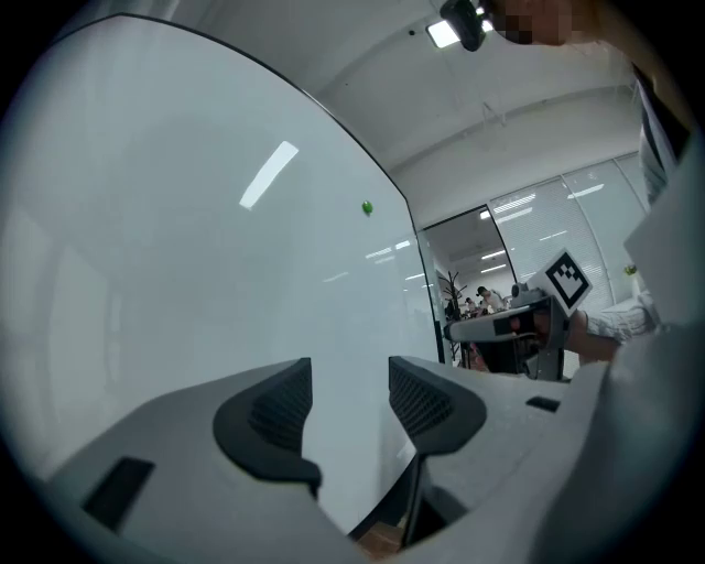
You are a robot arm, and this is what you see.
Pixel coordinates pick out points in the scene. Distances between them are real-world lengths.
(1) Between the spot at (256, 345) and the spot at (264, 188), how far is it? Reply in plain English.
Solution: The spot at (264, 188) and the spot at (256, 345) sit about 16.7 centimetres from each other.
(2) Can you tell how far the spot at (264, 188) is from the camera? Reply in plain English.
Solution: The camera is separated from the spot at (264, 188) by 16.6 centimetres.
(3) Of the spot at (461, 229) and the spot at (308, 145), which one is farther from the camera? Reply in plain English.
Solution: Comparing the spot at (461, 229) and the spot at (308, 145), the more distant object is the spot at (461, 229).
(4) Do you think the spot at (324, 331) or the spot at (256, 345) is closer to the camera? Reply in plain English.
Solution: From the camera's viewpoint, the closer of the spot at (324, 331) and the spot at (256, 345) is the spot at (256, 345).
(5) Distance between the spot at (461, 229) and the spot at (477, 240) please
Reply in plain English.
Solution: The vector from the spot at (461, 229) to the spot at (477, 240) has a length of 34.1 centimetres.
(6) How far is the spot at (477, 240) from where the picture was taken? Reply in plain English.
Solution: The spot at (477, 240) has a depth from the camera of 216.8 centimetres.
(7) What's the range from the camera to the spot at (207, 284)? Reply in plain English.
Solution: The distance from the camera to the spot at (207, 284) comes out to 10.6 centimetres.
